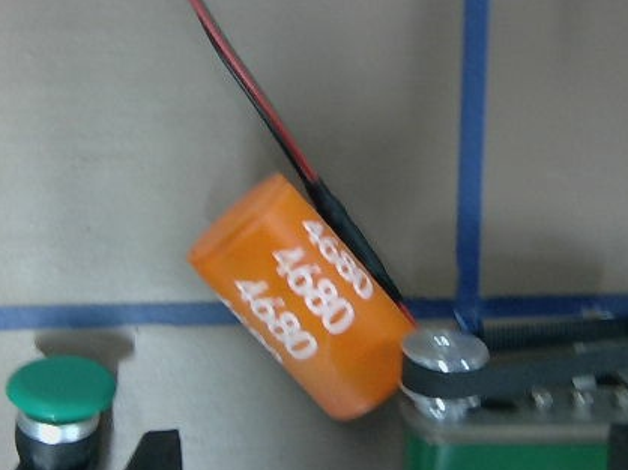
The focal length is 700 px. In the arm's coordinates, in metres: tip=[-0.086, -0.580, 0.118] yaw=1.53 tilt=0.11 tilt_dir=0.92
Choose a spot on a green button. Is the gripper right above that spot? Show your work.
Green button: pixel (57, 389)
Where the gripper would land: (352, 322)
Gap right in the picture ≈ -0.106 m
Gap up in the picture ≈ -0.027 m
Picture right, in the arm's axes = (cos(yaw), sin(yaw)) = (cos(1.53), sin(1.53)) = (0.041, 0.999)
Picture up, in the arm's axes = (-sin(yaw), cos(yaw)) = (-0.999, 0.041)
Move = gap right × picture right + gap up × picture up = -0.106 × (0.041, 0.999) + (-0.027) × (-0.999, 0.041) = (0.023, -0.107) m
Goal = tip + move = (-0.086, -0.580) + (0.023, -0.107) = (-0.063, -0.687) m
Length of the move = √(0.023² + (-0.107)²) = 0.109 m
Lined up (within 0.02 m)? 0.109 ≥ 0.02, so no
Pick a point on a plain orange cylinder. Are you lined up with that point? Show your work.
Plain orange cylinder: pixel (272, 259)
Where the gripper would land: (352, 322)
Gap right in the picture ≈ -0.026 m
Gap up in the picture ≈ 0.024 m
Picture right, in the arm's axes = (cos(yaw), sin(yaw)) = (cos(1.53), sin(1.53)) = (0.041, 0.999)
Picture up, in the arm's axes = (-sin(yaw), cos(yaw)) = (-0.999, 0.041)
Move = gap right × picture right + gap up × picture up = -0.026 × (0.041, 0.999) + 0.024 × (-0.999, 0.041) = (-0.025, -0.025) m
Goal = tip + move = (-0.086, -0.580) + (-0.025, -0.025) = (-0.111, -0.605) m
Length of the move = √((-0.025)² + (-0.025)²) = 0.035 m
Lined up (within 0.02 m)? 0.035 ≥ 0.02, so no
